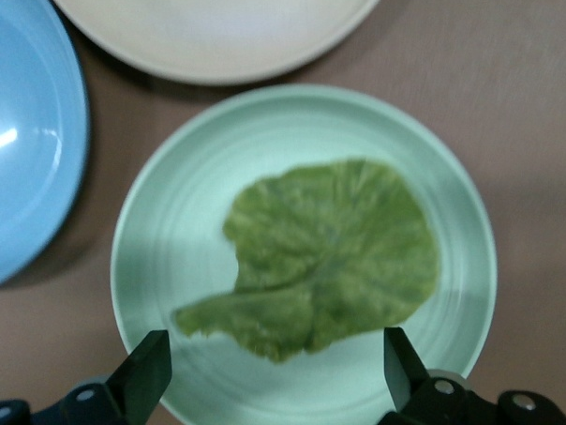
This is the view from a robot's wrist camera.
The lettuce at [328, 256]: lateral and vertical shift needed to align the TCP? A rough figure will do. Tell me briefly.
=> Needs 3 centimeters to the right and 3 centimeters up to point at the lettuce at [328, 256].
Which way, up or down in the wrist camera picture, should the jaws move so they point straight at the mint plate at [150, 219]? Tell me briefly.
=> Shift up, then it points at the mint plate at [150, 219].
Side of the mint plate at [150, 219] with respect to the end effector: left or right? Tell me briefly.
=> From what I can see, left.
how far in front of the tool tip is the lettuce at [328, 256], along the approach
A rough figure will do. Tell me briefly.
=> Close to 3 centimeters.
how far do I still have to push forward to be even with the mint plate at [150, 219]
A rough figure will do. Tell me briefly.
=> The mint plate at [150, 219]: 3 centimeters.
